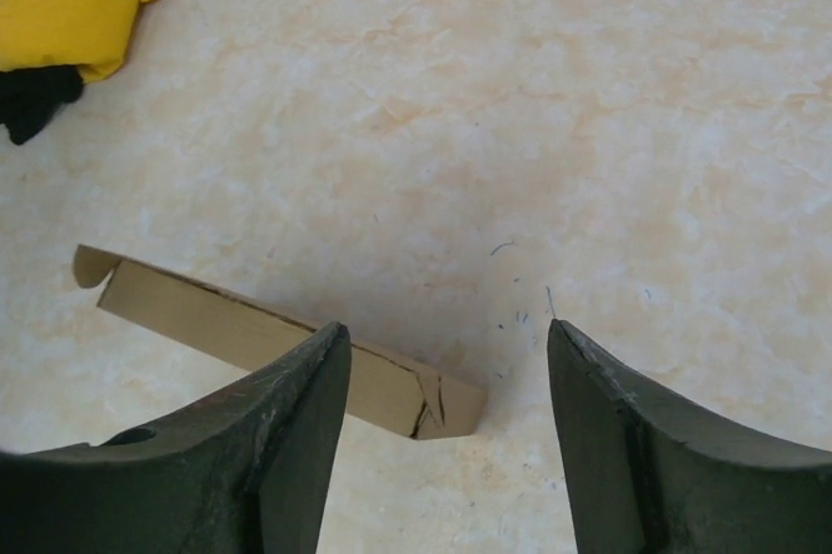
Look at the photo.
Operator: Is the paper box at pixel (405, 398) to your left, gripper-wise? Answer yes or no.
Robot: Yes
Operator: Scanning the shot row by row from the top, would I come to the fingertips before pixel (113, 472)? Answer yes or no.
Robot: Yes
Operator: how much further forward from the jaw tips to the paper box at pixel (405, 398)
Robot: About 3.0cm
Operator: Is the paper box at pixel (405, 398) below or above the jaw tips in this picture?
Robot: Below
